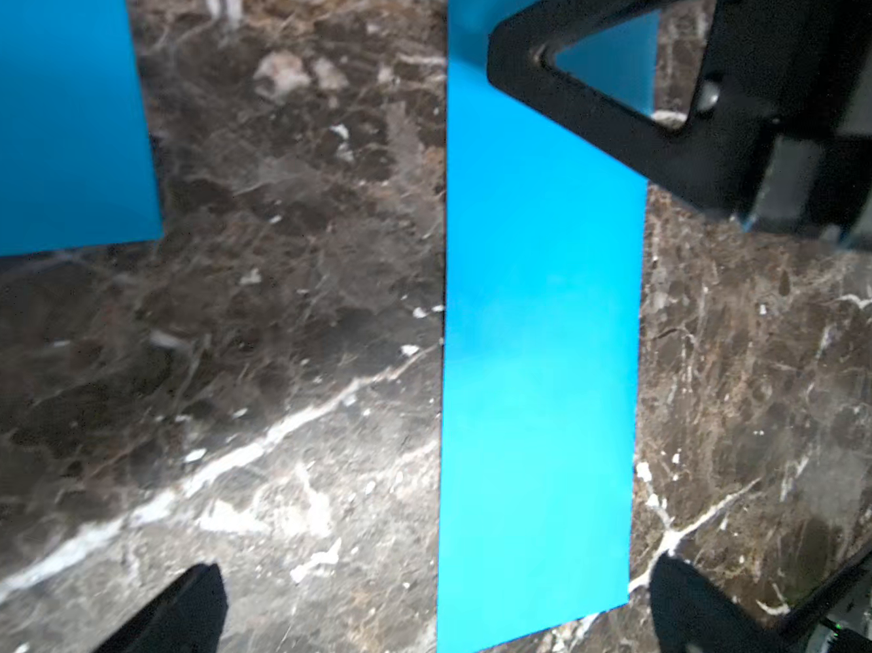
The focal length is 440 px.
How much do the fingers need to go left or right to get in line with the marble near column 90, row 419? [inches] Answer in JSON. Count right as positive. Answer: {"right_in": -3.6}
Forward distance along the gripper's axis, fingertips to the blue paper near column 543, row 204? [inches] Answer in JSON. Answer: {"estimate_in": 5.1}
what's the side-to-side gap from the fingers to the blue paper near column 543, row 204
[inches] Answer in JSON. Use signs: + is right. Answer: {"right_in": 1.9}
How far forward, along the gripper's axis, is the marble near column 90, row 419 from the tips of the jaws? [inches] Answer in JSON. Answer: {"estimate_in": 1.4}
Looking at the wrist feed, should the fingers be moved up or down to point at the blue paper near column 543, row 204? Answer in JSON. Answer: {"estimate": "up"}
